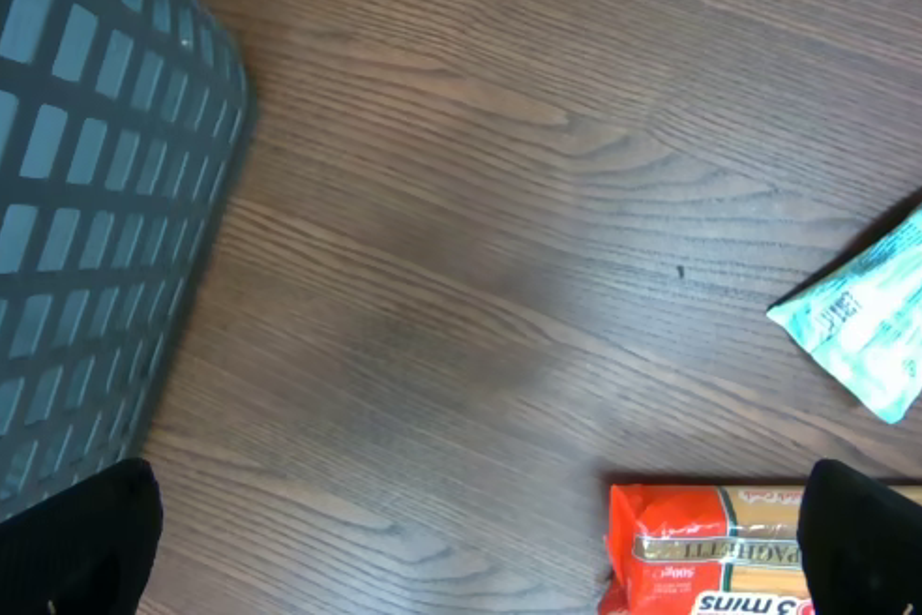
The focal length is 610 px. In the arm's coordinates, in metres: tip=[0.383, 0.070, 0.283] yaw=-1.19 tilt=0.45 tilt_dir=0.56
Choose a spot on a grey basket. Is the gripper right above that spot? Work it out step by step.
Grey basket: at (60, 98)
Spot straight below the gripper: (506, 329)
Error right in the picture ≈ -0.159 m
Error up in the picture ≈ 0.096 m
Picture right, in the arm's axes = (cos(yaw), sin(yaw)) = (cos(-1.19), sin(-1.19)) = (0.372, -0.928)
Picture up, in the arm's axes = (-sin(yaw), cos(yaw)) = (0.928, 0.372)
Move = error right * picture right + error up * picture up = -0.159 * (0.372, -0.928) + 0.096 * (0.928, 0.372) = (0.030, 0.183) m
New position = tip + move = (0.383, 0.070) + (0.030, 0.183) = (0.413, 0.253) m
Distance to move = sqrt(0.030^2 + 0.183^2) = 0.185 m
Lined up (within 0.02 m)? 0.185 >= 0.02, so no
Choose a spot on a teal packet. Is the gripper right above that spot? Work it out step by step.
Teal packet: at (872, 317)
Spot straight below the gripper: (506, 329)
Error right in the picture ≈ 0.204 m
Error up in the picture ≈ 0.013 m
Picture right, in the arm's axes = (cos(yaw), sin(yaw)) = (cos(-1.19), sin(-1.19)) = (0.372, -0.928)
Picture up, in the arm's axes = (-sin(yaw), cos(yaw)) = (0.928, 0.372)
Move = error right * picture right + error up * picture up = 0.204 * (0.372, -0.928) + 0.013 * (0.928, 0.372) = (0.088, -0.184) m
New position = tip + move = (0.383, 0.070) + (0.088, -0.184) = (0.471, -0.114) m
Distance to move = sqrt(0.088^2 + (-0.184)^2) = 0.204 m
Lined up (within 0.02 m)? 0.204 >= 0.02, so no
